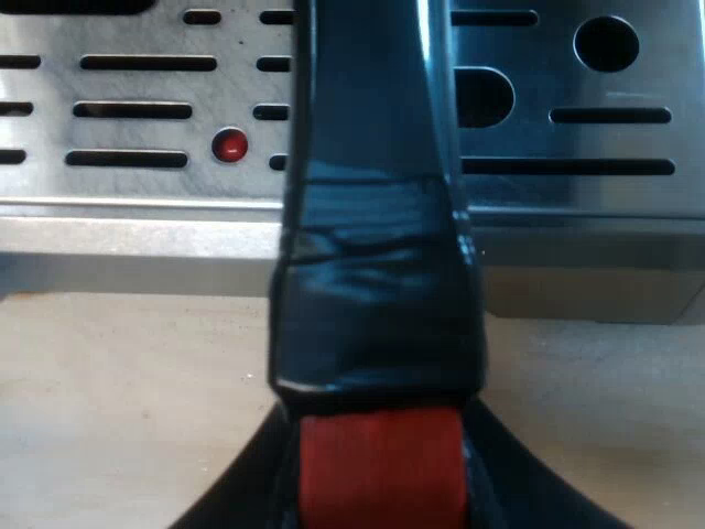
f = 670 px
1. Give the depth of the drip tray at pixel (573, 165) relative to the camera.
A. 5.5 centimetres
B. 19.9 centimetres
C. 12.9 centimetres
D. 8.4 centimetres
B
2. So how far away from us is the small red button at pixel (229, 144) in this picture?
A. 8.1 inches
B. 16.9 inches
A
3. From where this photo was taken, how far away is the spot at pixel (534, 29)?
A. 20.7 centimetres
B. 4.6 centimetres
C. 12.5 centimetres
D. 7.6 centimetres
A
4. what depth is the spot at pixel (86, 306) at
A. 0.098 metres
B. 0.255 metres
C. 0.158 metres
B
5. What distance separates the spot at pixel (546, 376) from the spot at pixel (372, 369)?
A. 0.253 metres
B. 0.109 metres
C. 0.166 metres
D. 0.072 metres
C
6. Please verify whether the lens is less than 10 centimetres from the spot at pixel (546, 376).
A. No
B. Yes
A
